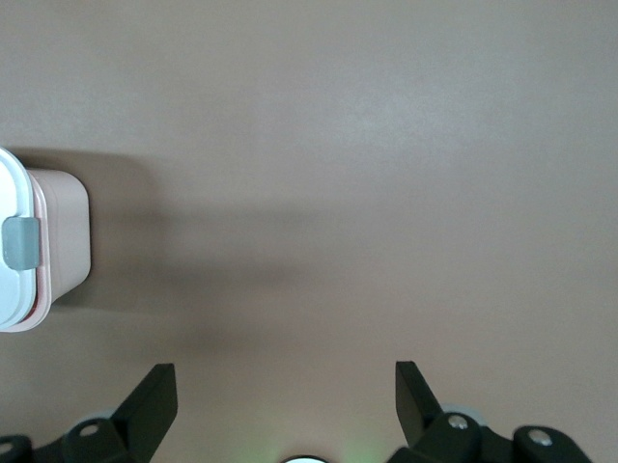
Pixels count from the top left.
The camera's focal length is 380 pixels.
> From this vantage point, how far off is the spot at pixel (45, 260)?
0.481 m
> how far is it the pink tub at (60, 231) to the spot at pixel (582, 209)
0.771 m
> Compare the depth of the pink tub at (60, 231) and the spot at pixel (185, 280). Which is farther?
the spot at pixel (185, 280)
> What distance separates the spot at pixel (582, 209) from the camera?
0.568 m
> How far does the camera sit from the spot at pixel (354, 237)?
0.599 m
